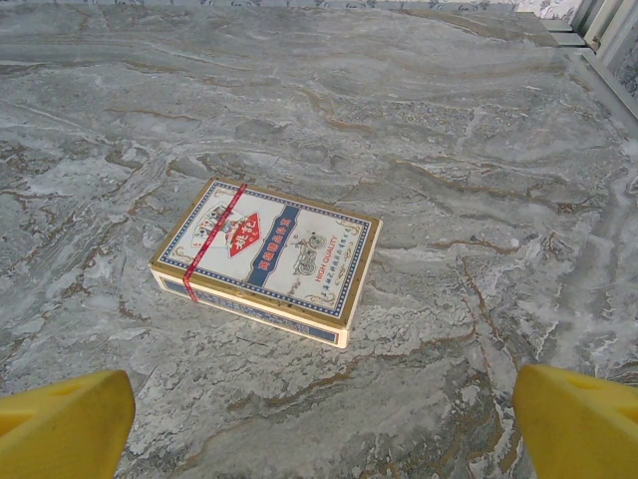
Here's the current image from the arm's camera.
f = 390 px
Along the gripper's pointing direction, how far is the fingertip plane from the card box near x=267, y=259 (centimeters)? Just the number.
Answer:
7.8
What's the horizontal offset of the card box near x=267, y=259 from the tool tip in this view (centimeters)?
Answer:
2.3 left
